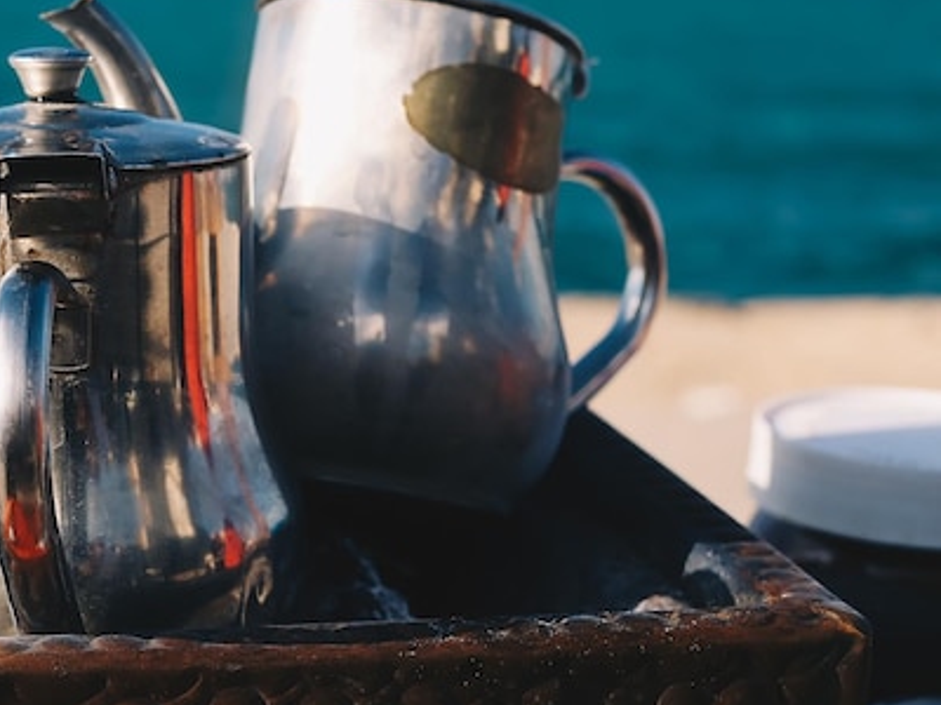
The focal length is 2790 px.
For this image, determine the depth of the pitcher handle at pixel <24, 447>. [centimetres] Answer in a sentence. The estimated depth of the pitcher handle at pixel <24, 447> from the camera is 62.5 cm.
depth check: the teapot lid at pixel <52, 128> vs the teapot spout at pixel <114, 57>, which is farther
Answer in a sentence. Of the two, the teapot lid at pixel <52, 128> and the teapot spout at pixel <114, 57>, the farther is the teapot spout.
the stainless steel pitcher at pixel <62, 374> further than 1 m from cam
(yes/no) no
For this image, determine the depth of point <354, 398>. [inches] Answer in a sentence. From where the picture was taken, point <354, 398> is about 29.6 in away.
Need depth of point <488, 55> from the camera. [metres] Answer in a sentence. Point <488, 55> appears at a camera distance of 0.751 m.
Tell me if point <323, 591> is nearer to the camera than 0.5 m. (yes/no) no
